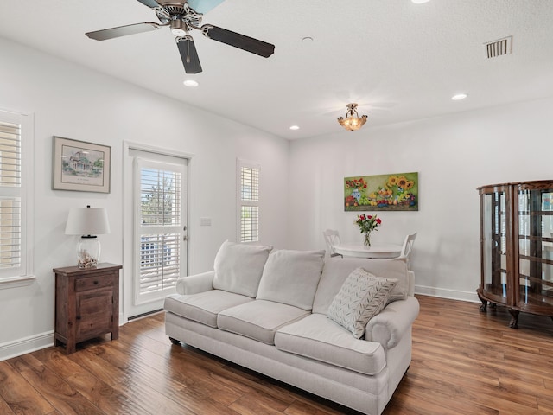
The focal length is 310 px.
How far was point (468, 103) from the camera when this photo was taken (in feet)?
14.2

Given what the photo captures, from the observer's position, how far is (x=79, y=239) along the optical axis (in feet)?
10.8

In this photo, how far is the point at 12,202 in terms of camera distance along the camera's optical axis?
284 cm

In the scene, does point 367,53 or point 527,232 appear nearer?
point 367,53

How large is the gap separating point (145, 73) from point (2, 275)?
2.40 meters

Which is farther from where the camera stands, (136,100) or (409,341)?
(136,100)

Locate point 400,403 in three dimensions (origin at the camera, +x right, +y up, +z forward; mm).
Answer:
(832, -1313, 2107)

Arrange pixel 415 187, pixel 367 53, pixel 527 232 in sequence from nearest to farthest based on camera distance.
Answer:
pixel 367 53
pixel 527 232
pixel 415 187

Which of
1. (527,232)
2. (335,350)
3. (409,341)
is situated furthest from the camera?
(527,232)

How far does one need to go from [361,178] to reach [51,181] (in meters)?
4.49

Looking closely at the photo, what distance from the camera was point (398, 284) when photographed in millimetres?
2422

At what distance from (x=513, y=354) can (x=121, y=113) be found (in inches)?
186

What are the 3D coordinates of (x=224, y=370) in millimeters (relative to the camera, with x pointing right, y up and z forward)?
(-426, -1328, 2561)

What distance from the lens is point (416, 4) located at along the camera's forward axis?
228cm

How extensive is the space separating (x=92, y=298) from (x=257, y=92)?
9.69 feet

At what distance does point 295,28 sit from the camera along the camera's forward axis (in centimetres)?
260

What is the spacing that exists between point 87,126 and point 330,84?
2753 millimetres

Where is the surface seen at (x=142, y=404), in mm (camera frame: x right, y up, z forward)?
(-899, -1315, 2102)

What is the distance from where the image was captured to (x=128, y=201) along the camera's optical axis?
3744mm

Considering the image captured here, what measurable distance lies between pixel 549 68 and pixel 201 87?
382cm

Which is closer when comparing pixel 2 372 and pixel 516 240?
pixel 2 372

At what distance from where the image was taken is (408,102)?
4.30 meters

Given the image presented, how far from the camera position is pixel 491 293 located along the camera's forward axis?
12.7 feet
